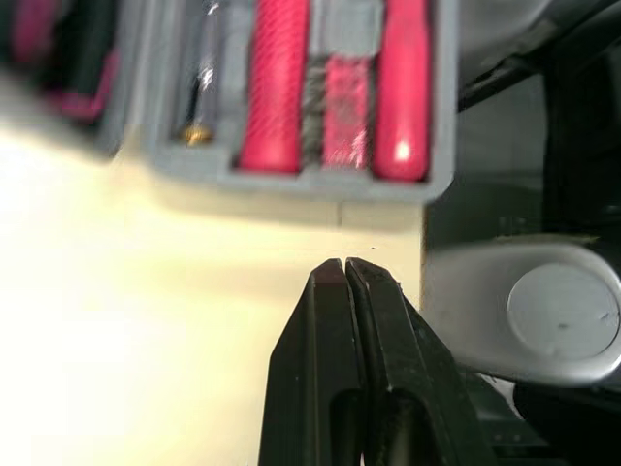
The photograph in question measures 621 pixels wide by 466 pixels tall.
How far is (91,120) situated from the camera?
0.143 m

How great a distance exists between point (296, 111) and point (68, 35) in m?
0.089

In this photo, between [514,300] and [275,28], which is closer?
[275,28]

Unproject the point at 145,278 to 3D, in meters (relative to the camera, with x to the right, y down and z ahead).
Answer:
(-0.065, 0.017, 0.149)

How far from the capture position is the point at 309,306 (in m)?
0.073

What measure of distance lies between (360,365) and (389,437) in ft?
0.039

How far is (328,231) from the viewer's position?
0.516ft

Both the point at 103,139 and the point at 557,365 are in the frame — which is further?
the point at 557,365

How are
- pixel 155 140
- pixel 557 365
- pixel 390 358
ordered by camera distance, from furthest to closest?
1. pixel 557 365
2. pixel 155 140
3. pixel 390 358

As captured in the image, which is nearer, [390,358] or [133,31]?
[390,358]

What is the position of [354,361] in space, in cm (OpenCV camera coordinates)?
(0.7, 2.1, 6.1)

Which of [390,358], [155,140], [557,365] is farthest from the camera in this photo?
[557,365]

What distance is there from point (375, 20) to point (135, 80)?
10.0 cm

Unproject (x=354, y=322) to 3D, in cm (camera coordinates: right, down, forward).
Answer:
(0.8, 1.6, 7.0)

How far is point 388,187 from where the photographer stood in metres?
0.149

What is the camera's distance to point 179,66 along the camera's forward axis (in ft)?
0.490

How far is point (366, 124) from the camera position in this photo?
0.514 ft

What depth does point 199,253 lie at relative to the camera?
0.152 metres

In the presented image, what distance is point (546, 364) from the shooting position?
0.809 feet

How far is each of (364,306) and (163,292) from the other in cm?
10.4

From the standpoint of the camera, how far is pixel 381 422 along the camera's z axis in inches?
2.33

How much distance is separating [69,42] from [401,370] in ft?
0.532

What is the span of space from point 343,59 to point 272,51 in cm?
2.9
